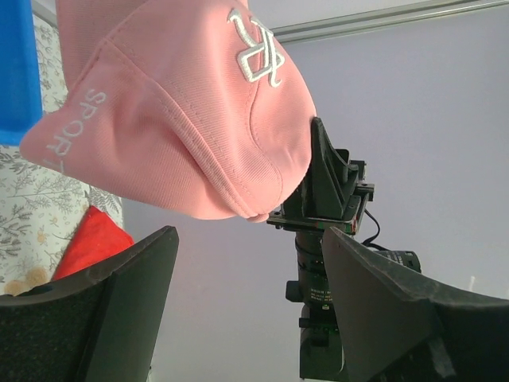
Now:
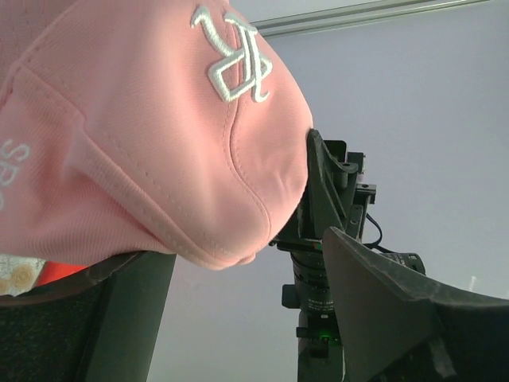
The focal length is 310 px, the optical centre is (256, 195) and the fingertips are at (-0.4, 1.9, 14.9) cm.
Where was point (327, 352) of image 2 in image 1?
[327, 342]
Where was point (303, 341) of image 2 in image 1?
[305, 331]
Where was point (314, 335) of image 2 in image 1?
[316, 325]
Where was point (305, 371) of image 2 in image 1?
[306, 360]
